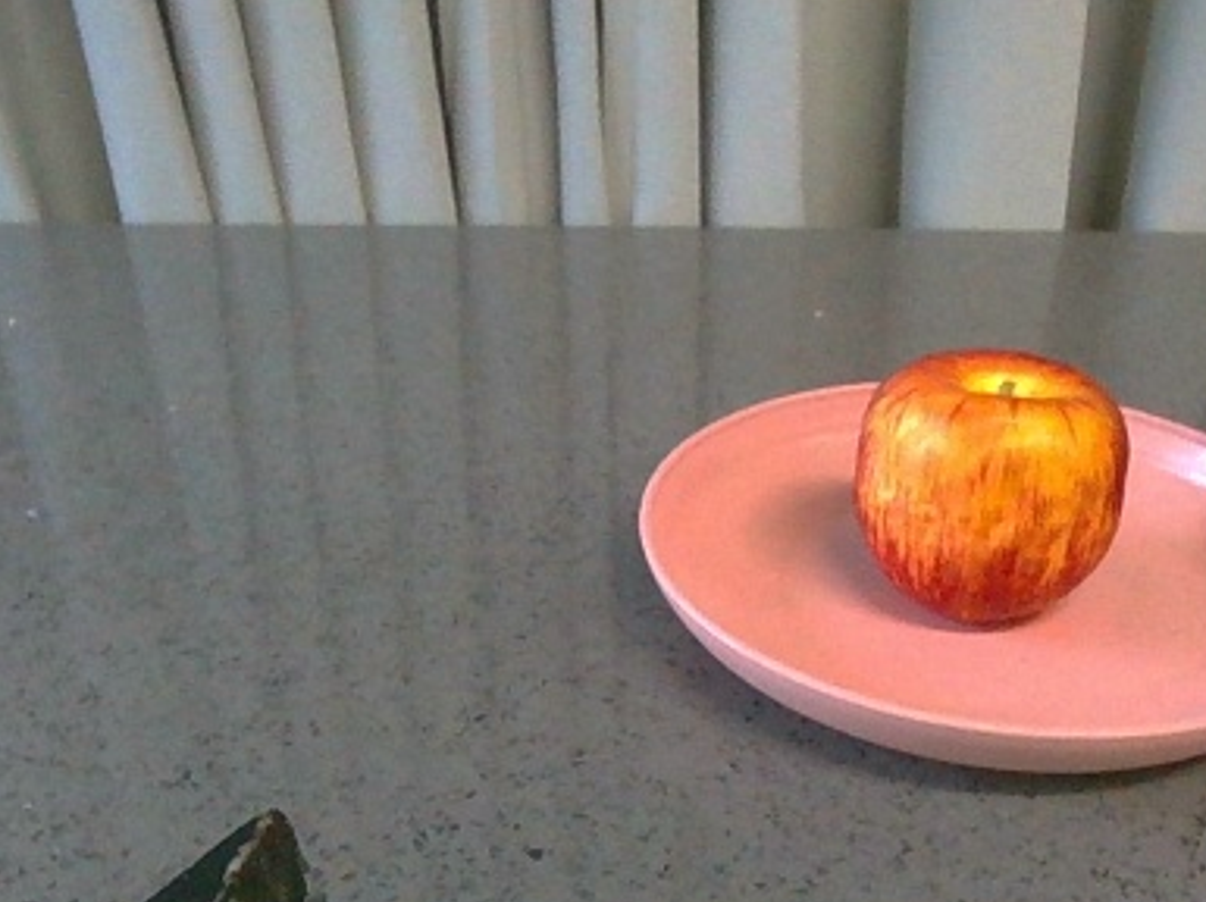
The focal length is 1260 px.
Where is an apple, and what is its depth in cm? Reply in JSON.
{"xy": [991, 452], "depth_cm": 30.2}
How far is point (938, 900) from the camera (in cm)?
25.9
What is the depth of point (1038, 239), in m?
0.705
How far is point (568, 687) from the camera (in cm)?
32.3
